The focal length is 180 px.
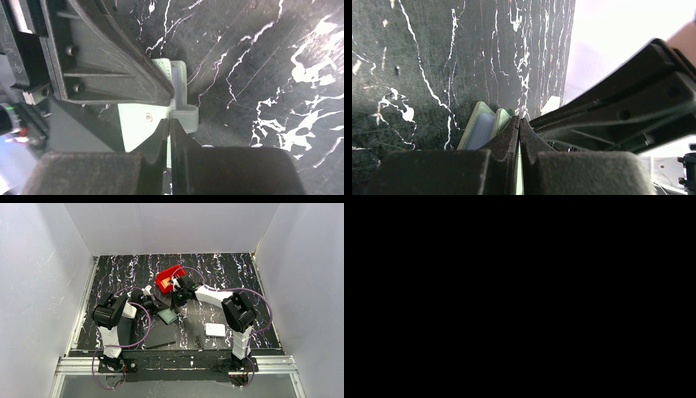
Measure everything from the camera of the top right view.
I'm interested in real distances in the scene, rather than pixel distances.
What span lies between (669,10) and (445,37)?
27.88 inches

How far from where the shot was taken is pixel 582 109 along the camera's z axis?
0.150m

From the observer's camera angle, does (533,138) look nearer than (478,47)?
Yes

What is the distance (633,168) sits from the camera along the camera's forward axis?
32mm

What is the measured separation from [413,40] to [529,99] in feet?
0.688

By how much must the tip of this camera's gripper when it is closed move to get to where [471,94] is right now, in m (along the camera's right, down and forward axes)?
(-0.033, -0.021, -0.023)

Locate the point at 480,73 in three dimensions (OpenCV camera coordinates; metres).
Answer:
(-0.030, -0.020, 0.133)

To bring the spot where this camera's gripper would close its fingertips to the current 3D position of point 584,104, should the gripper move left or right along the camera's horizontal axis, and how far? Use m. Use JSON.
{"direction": "right", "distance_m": 0.057}

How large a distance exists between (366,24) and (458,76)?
54mm

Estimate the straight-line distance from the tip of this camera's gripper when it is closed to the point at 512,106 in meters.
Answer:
0.059

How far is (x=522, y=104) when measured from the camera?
0.797 ft

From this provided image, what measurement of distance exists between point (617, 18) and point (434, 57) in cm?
67.9

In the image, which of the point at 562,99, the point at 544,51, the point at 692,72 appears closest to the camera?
the point at 692,72

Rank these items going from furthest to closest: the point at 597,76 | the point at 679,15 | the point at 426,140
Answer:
the point at 597,76, the point at 679,15, the point at 426,140

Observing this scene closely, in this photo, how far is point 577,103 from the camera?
152 millimetres

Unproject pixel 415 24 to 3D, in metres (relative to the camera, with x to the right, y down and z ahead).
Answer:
(-0.047, -0.033, 0.077)

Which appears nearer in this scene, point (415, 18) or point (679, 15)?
point (415, 18)

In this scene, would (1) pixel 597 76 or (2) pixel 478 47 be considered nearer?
(2) pixel 478 47

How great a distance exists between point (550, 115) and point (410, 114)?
109mm

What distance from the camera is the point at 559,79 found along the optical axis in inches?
22.16

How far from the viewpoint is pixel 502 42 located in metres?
0.156

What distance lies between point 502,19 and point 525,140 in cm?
10.8

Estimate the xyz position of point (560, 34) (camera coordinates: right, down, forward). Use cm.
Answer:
(9.7, -15.8, 42.7)

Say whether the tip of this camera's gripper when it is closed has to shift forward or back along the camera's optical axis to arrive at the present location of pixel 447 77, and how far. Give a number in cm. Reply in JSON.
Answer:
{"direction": "back", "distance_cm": 4.8}

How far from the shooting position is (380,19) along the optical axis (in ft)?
0.209

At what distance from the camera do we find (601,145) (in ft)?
0.570

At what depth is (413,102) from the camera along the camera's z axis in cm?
8.3
